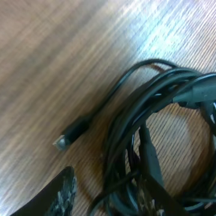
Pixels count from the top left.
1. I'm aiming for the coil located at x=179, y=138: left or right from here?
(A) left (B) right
(B)
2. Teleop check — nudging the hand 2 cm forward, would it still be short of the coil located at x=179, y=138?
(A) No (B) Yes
(B)
